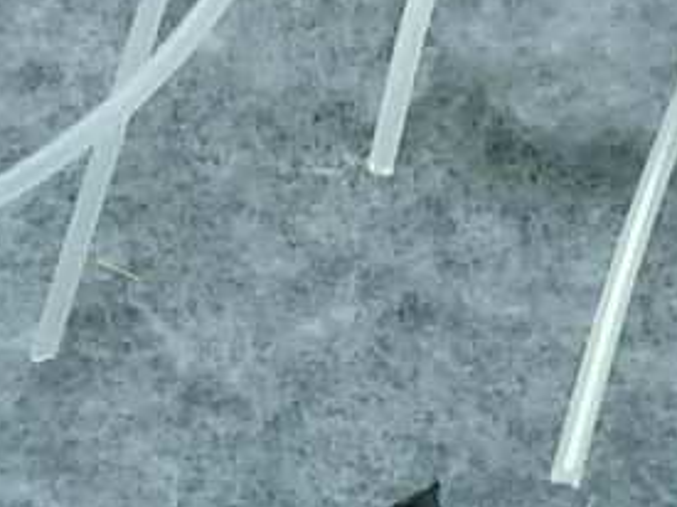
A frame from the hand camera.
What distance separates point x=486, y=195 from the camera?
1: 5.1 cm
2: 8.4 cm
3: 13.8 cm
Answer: 3
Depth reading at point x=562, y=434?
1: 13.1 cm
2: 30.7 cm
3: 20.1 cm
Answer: 1
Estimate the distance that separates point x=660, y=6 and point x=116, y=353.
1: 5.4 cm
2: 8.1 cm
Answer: 2
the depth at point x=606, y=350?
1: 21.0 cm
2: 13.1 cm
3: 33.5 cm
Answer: 2
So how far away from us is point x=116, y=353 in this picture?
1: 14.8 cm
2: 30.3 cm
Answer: 1
